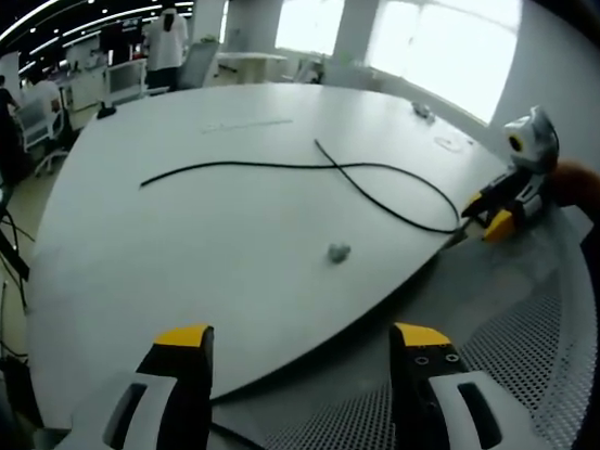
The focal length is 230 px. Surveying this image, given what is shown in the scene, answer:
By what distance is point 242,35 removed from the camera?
370.4cm

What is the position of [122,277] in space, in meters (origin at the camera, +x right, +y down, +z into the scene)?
(-0.242, 0.071, 0.238)

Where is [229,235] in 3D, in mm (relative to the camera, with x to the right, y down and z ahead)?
(-103, 16, 325)

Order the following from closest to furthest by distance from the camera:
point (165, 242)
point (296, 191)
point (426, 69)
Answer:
1. point (165, 242)
2. point (296, 191)
3. point (426, 69)

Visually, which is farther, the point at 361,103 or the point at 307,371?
the point at 361,103

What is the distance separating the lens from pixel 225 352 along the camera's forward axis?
20.9 centimetres

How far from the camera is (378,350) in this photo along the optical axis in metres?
0.237

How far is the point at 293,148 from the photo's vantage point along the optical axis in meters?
0.553

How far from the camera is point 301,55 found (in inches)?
118.51

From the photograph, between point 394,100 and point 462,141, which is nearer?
point 462,141

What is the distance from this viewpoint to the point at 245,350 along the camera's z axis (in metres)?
0.216

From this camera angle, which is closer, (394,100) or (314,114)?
(314,114)

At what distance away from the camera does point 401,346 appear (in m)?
0.083

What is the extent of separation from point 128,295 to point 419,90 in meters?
2.810

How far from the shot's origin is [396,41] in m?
1.911

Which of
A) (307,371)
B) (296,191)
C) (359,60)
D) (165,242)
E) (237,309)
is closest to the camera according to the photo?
(307,371)

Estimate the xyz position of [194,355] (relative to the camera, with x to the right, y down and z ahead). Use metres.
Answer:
(-0.043, 0.054, 0.076)

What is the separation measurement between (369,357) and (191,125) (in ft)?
2.314

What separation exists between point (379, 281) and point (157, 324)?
29.8cm

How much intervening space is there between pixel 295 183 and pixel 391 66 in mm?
2739

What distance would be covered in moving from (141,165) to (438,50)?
2.841 meters

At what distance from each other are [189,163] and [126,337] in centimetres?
36.9

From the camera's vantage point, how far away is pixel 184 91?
87.9cm
